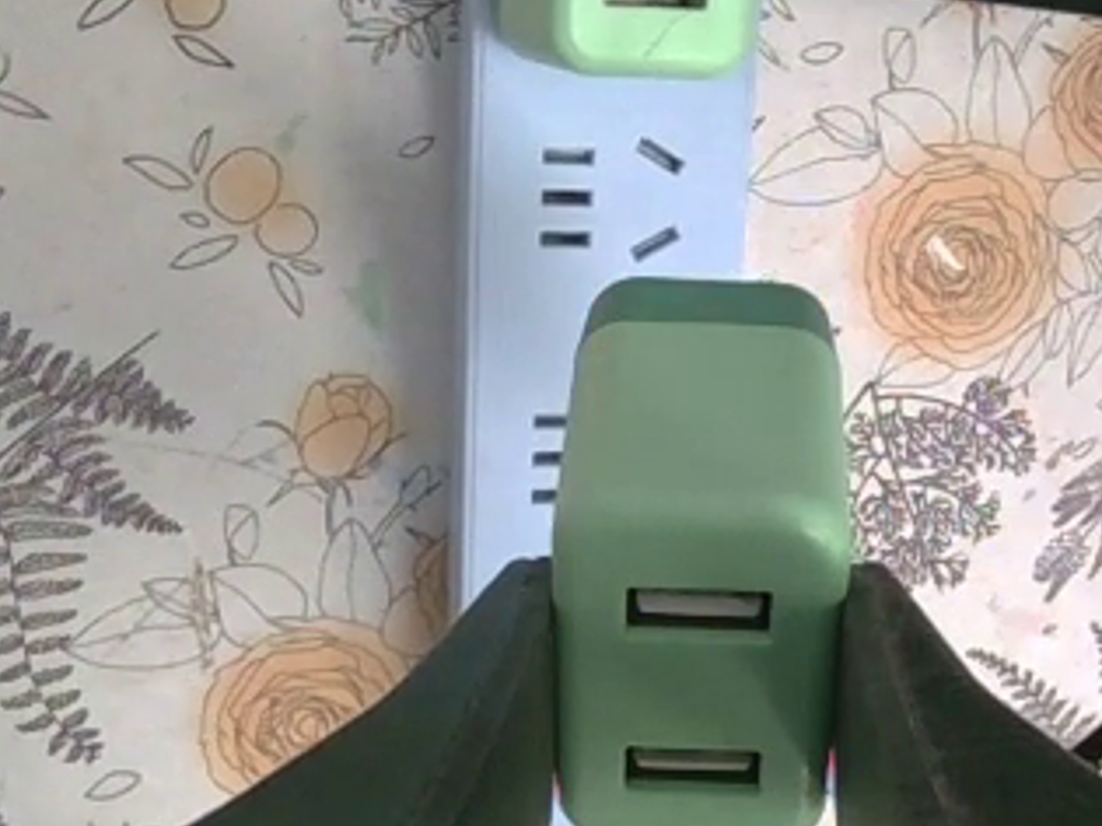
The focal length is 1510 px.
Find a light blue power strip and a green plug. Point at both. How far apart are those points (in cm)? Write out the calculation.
Light blue power strip: pixel (610, 211), depth ≈ 23.3 cm
Green plug: pixel (708, 551), depth ≈ 12.6 cm
Difference in the image plane ≈ 4.5 cm
Depth difference = 23.3 − 12.6 = 10.7 cm
Distance = √(difference in the image plane² + depth difference²) = √(4.5² + 10.7²) = 11.6 cm
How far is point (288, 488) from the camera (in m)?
0.260
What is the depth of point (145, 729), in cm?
26.5
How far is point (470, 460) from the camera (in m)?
0.239
